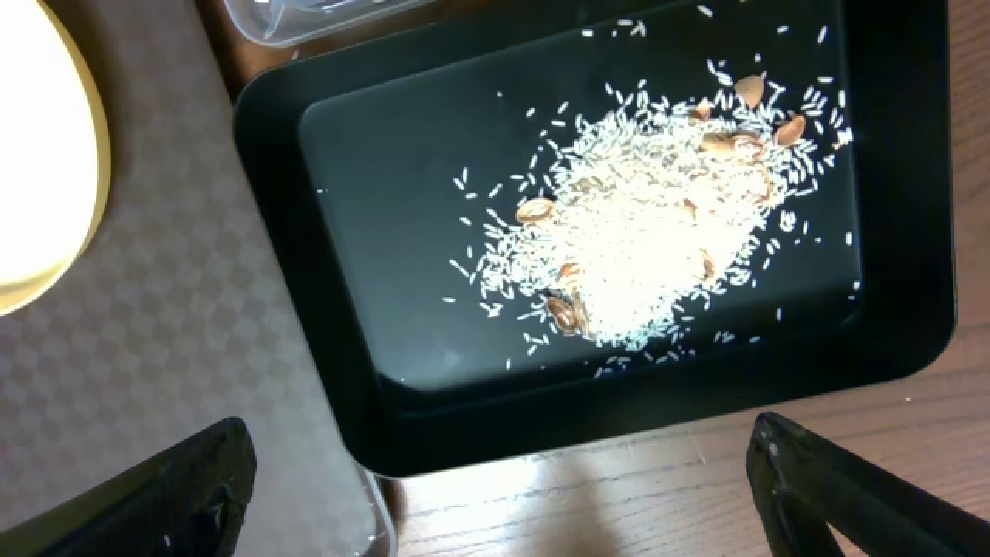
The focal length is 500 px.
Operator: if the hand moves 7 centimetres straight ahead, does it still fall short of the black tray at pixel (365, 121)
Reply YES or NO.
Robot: YES
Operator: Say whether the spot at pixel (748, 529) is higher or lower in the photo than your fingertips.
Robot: lower
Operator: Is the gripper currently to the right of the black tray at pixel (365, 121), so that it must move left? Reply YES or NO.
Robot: YES
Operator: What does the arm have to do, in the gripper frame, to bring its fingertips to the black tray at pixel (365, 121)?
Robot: left by 5.9 centimetres, up by 4.0 centimetres, forward by 17.1 centimetres
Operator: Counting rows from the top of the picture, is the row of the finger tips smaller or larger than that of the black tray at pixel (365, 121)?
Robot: larger
